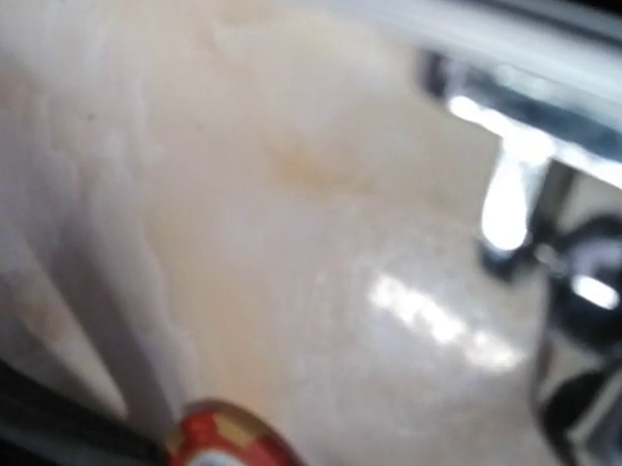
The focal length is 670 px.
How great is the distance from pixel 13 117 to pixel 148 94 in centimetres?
5.3

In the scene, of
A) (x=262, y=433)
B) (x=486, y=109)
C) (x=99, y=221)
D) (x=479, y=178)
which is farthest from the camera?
(x=99, y=221)

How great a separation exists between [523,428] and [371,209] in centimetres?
3.3

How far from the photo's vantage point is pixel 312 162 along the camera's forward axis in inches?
3.57

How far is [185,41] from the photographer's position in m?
0.10

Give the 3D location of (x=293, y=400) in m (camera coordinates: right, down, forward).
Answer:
(-0.003, 0.026, 0.102)

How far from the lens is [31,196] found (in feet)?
0.48

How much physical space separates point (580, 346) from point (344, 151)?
48 mm

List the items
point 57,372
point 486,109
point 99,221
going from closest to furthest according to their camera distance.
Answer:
point 486,109, point 99,221, point 57,372

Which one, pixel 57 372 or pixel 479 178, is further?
pixel 57 372

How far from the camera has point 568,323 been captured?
0.147 feet

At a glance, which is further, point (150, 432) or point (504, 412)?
point (150, 432)

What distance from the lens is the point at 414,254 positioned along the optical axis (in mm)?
83

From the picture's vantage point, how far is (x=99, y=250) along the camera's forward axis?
13.1cm

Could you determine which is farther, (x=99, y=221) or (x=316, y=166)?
(x=99, y=221)

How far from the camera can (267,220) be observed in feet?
0.32

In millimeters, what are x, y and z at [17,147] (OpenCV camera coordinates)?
(-67, -20, 146)

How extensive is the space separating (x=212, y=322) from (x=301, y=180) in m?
0.03

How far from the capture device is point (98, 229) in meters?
0.13

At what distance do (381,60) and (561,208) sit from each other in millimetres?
43

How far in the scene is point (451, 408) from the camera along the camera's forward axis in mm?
84

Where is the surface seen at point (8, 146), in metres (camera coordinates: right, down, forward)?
(-0.071, -0.021, 0.149)

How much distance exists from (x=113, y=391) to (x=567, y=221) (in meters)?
0.12
